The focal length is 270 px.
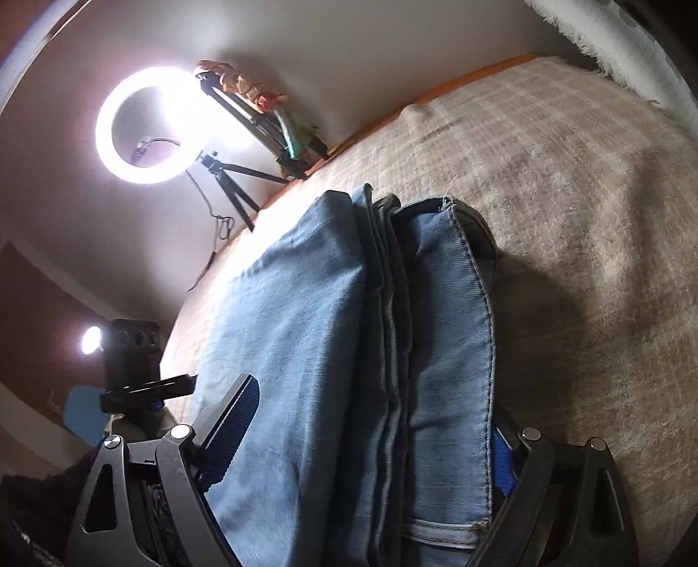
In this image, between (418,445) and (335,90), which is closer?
(418,445)

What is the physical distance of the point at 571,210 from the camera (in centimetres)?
10.5

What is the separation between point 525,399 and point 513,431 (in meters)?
0.023

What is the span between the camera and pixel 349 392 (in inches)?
4.11

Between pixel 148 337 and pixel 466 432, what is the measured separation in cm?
35.0

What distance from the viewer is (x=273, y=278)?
0.180 m

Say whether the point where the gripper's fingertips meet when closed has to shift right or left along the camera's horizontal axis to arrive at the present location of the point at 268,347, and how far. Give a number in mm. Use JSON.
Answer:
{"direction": "left", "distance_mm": 50}

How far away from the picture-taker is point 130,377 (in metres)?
0.219

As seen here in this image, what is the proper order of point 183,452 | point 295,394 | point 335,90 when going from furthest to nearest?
point 335,90, point 295,394, point 183,452

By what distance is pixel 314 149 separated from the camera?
1.450 ft

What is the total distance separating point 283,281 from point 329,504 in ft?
0.424

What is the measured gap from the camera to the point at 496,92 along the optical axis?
209 mm

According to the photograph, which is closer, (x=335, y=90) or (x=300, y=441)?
(x=300, y=441)

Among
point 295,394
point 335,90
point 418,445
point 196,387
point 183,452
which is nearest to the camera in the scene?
point 183,452

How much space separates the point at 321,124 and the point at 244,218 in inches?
9.67

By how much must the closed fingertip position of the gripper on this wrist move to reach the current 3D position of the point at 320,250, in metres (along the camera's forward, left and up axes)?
(0.009, 0.017, 0.063)

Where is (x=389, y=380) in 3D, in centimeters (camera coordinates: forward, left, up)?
(10.1, -1.5, -3.1)

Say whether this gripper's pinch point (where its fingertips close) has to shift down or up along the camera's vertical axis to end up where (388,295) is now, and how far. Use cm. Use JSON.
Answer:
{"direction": "up", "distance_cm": 3.9}

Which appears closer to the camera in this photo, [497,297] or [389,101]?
[497,297]

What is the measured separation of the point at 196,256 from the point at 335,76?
0.666 metres

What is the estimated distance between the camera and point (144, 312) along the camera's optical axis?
1.150 metres

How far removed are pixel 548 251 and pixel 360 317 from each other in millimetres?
101

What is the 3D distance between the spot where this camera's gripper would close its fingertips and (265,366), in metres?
0.053

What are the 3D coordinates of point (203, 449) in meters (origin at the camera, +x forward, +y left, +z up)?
(0.065, 0.046, -0.046)

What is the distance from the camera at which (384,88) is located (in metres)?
0.359

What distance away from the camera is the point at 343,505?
8.2cm

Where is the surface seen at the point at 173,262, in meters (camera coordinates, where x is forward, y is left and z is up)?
(0.784, 0.616, 0.134)
